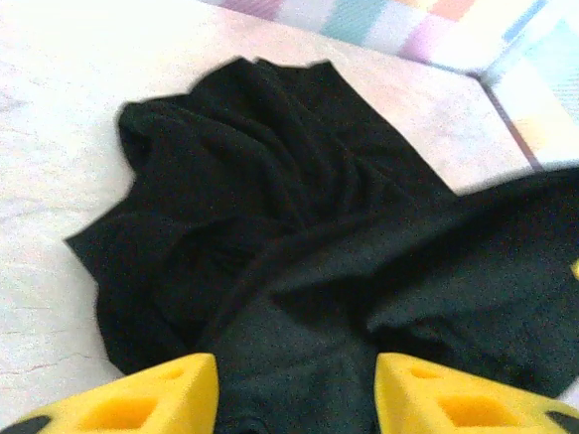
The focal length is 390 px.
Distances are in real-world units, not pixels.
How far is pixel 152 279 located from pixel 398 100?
0.508 meters

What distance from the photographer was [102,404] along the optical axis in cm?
6.7

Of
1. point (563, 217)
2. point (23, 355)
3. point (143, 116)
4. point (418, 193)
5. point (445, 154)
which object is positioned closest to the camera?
point (563, 217)

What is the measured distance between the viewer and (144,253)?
26.6 cm

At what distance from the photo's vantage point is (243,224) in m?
0.327

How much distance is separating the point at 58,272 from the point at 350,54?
54.4 cm

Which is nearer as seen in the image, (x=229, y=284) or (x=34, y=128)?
(x=229, y=284)

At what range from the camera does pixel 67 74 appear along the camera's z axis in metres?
0.384

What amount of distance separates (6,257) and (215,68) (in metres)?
0.315

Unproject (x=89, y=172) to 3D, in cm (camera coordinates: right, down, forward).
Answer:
(-17.3, -3.9, 33.9)

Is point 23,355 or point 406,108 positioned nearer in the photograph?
point 23,355

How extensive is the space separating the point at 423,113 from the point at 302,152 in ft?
1.071

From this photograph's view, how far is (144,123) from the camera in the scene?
0.330 metres

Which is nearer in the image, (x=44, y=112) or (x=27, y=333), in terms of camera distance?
(x=27, y=333)

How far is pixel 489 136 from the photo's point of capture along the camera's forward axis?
2.308ft

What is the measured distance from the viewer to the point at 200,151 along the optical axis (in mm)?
337

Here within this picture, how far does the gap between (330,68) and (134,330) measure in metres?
0.451

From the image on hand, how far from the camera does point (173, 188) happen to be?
315 millimetres

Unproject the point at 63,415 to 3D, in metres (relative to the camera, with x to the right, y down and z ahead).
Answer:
(-0.038, 0.033, 0.064)

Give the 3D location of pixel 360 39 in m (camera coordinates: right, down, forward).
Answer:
(0.124, -0.311, 0.687)

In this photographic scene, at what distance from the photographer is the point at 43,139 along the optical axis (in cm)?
33.7

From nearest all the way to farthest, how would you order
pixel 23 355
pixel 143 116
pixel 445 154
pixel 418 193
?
1. pixel 23 355
2. pixel 143 116
3. pixel 418 193
4. pixel 445 154

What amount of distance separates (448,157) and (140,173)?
467 mm
